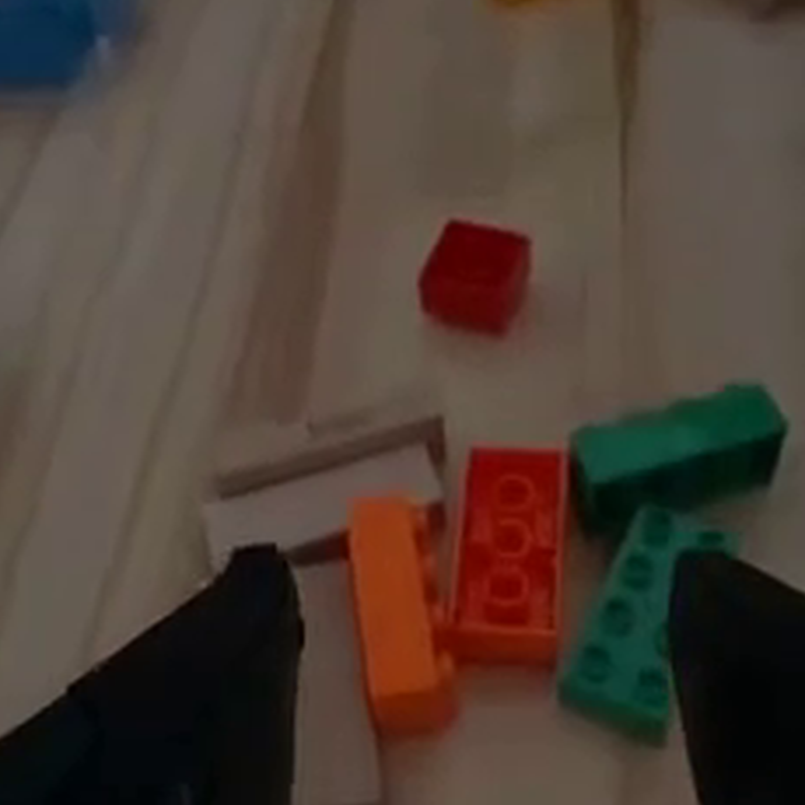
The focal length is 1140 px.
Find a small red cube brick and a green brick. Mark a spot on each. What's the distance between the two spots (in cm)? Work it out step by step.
Small red cube brick: at (477, 264), depth: about 40.6 cm
Green brick: at (617, 691), depth: about 31.2 cm
Gap across the image: about 13.4 cm
Depth gap = 40.6 - 31.2 = 9.4 cm
Total distance = sqrt(gap across the image^2 + depth gap^2) = sqrt(13.4^2 + 9.4^2) = 16.4 cm
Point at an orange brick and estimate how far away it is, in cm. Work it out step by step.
Location: (393, 568)
Edges: (383, 499), (416, 734)
Size in the image = sqrt((416 - 383)^2 + (734 - 499)^2) = 237 px
Physical size: about 6.9 cm
Distance from the camera = focal length * physical size / size in the image = 1140 * 6.9 / 237 = 33.2 cm
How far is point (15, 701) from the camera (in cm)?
34.9
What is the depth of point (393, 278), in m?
0.438
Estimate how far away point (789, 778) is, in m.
0.081
